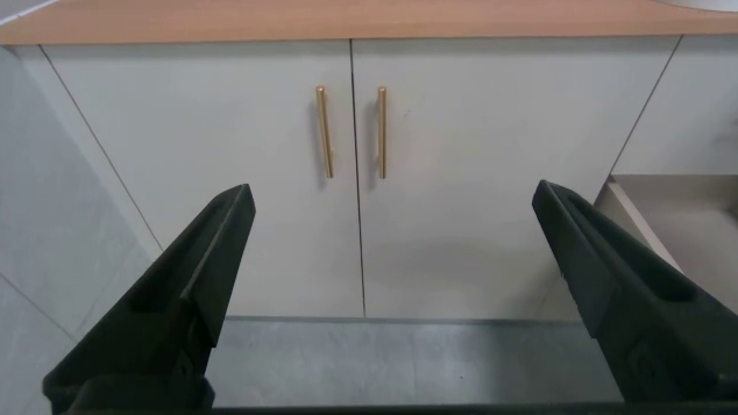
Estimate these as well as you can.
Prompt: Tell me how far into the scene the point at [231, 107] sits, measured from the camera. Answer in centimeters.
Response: 52.7 centimeters.

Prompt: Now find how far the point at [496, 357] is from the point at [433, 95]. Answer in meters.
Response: 0.699 meters.

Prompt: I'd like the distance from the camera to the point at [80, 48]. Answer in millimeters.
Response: 475 millimeters.

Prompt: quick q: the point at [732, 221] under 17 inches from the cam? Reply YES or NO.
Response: NO.

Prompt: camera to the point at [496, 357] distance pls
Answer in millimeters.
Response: 925 millimeters.

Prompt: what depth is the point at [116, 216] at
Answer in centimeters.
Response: 66.1 centimeters.

